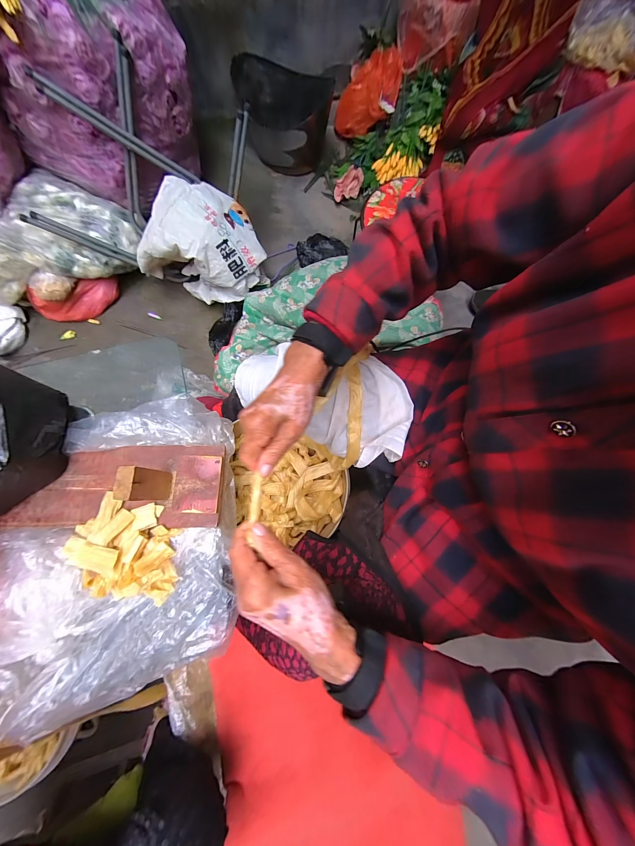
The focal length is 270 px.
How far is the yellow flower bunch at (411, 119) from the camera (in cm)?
109.6
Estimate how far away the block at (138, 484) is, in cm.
35.4
